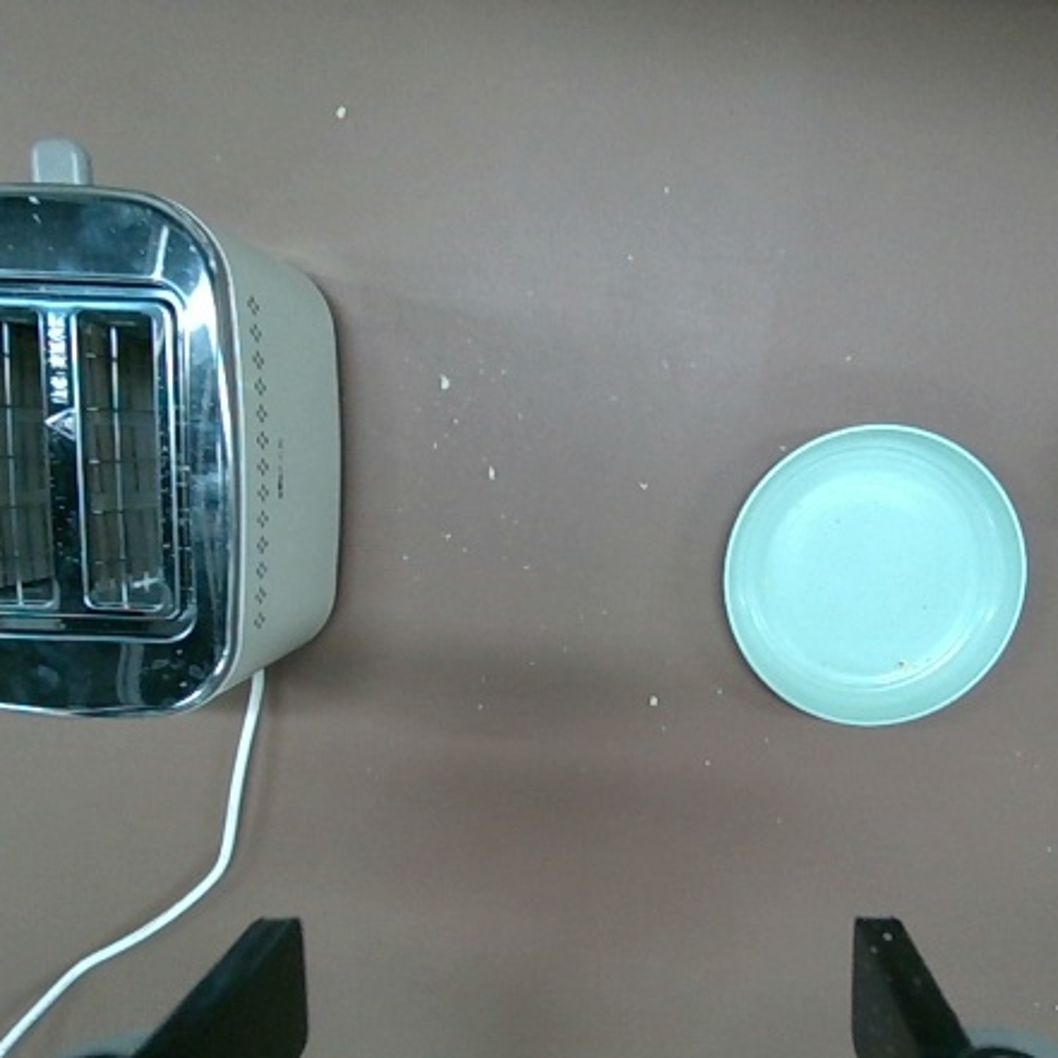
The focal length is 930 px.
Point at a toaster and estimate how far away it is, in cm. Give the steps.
Pixel: (118, 385)
Edges: (111, 188), (130, 713)
Span in the image = sqrt((130 - 111)^2 + (713 - 188)^2) = 525 px
Physical span: about 24.2 cm
Depth = focal length * physical span / span in the image = 930 * 24.2 / 525 = 42.9 cm
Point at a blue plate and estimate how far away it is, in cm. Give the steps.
Pixel: (876, 564)
Edges: (725, 574), (1025, 574)
Span in the image = 1025 - 725 = 300 px
Physical span: about 19.6 cm
Depth = focal length * physical span / span in the image = 930 * 19.6 / 300 = 60.8 cm
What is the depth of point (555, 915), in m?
0.656
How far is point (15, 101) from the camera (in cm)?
57.1
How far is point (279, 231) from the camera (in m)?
0.586
